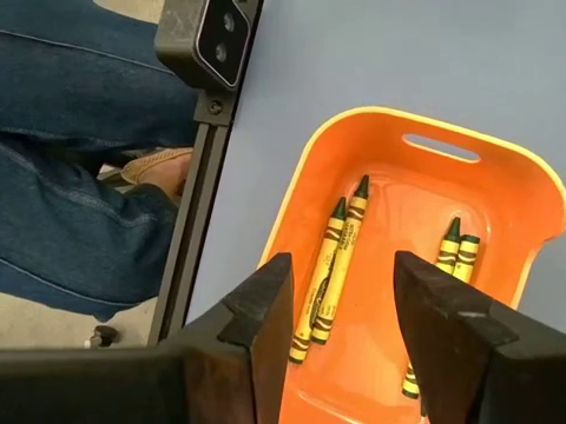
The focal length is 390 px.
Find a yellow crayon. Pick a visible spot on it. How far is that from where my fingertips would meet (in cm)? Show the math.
Where the fingertips would meet: pixel (344, 276), depth: about 10.9 cm
Yellow crayon: pixel (359, 201), depth: about 20.2 cm
Forward = object depth - fingertip depth = 20.2 - 10.9 = 9.3 cm
Right of the fingertips: about 1.7 cm
Down from the fingertips: about -2.3 cm
Total distance = sqrt(forward^2 + right^2 + down^2) = sqrt(9.3^2 + 1.7^2 + (-2.3)^2) = 9.7 cm
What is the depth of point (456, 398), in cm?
7.0
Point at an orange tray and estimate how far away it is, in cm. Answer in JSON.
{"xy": [500, 190], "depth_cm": 17.2}
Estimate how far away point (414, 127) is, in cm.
15.7
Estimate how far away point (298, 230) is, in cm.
18.1
